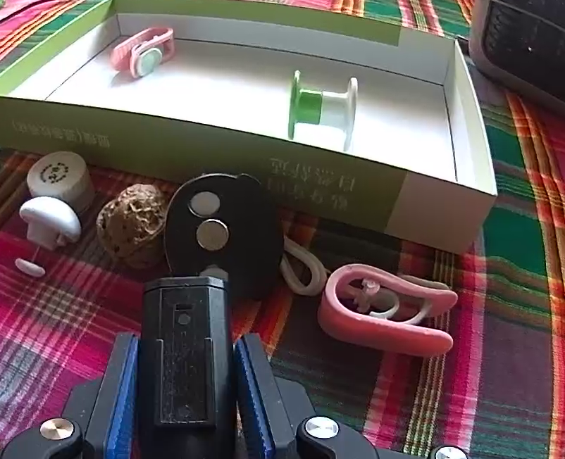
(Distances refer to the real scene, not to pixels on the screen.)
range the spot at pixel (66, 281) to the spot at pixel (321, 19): 215 mm
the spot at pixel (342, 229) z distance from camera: 178 mm
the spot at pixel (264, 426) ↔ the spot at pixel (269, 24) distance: 252 mm
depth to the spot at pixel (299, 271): 159 mm
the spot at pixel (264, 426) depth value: 81 mm
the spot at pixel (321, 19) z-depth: 253 mm
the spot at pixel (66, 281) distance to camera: 149 mm
